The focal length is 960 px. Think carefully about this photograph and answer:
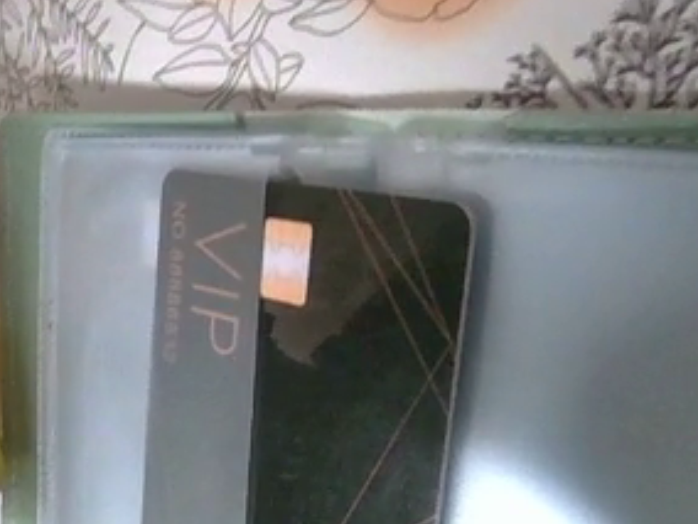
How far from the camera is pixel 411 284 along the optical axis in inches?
4.90

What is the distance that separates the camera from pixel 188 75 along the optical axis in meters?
0.16

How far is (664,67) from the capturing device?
0.11m

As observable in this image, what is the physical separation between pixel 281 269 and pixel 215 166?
22mm

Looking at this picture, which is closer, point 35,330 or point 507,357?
point 507,357

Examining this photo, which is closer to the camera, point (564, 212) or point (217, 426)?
point (564, 212)

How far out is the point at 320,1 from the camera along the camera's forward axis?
13.9 cm

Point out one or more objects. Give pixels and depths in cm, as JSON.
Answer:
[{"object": "credit card", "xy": [355, 466], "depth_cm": 13.1}, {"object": "card holder", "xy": [686, 416], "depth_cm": 10.8}]

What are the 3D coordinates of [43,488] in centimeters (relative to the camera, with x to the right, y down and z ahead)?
(-6.1, 4.5, 18.4)

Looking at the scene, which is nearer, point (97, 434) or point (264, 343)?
point (264, 343)

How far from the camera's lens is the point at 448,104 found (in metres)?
0.13

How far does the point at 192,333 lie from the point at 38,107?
0.06m

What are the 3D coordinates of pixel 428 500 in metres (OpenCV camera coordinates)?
(0.010, 0.031, 0.124)

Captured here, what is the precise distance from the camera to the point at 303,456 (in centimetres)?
13.7

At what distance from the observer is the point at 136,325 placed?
163 millimetres

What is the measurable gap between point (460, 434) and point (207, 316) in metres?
0.05

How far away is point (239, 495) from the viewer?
14.6 cm
